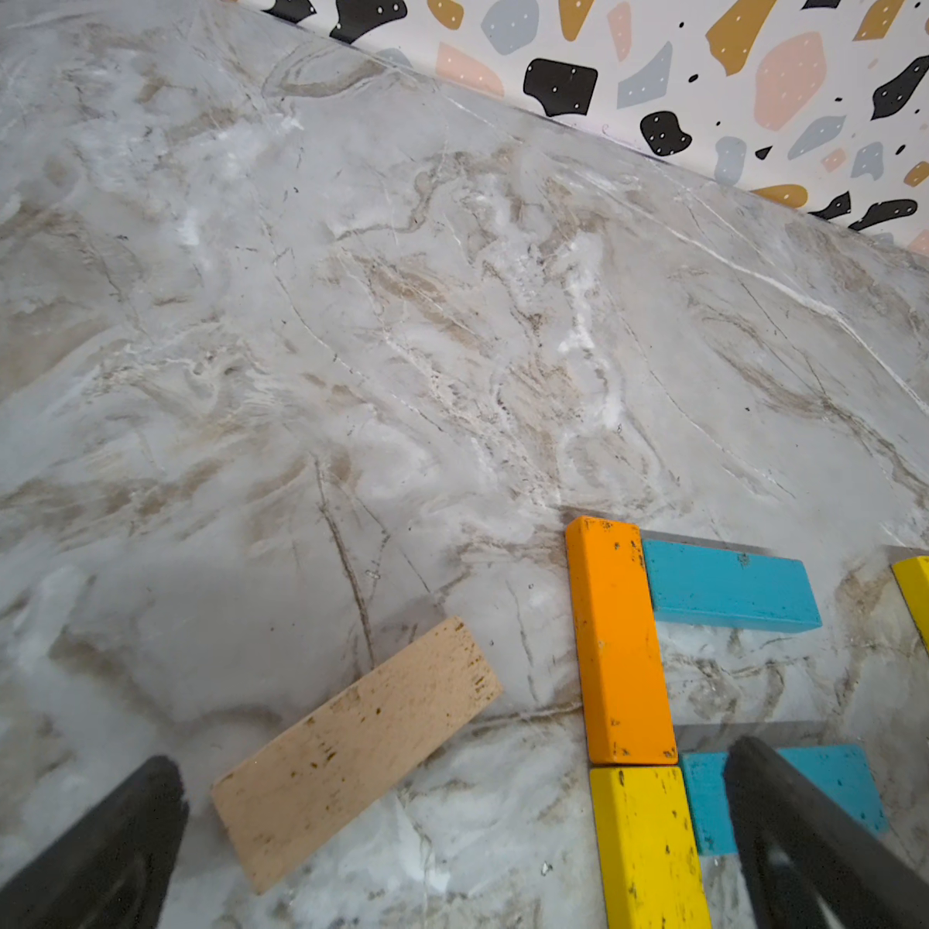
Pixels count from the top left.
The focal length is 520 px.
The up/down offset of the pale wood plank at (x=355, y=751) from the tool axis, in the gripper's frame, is 1.9in down.
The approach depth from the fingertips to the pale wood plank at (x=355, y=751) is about 1.7in.
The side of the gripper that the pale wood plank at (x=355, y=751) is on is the left.
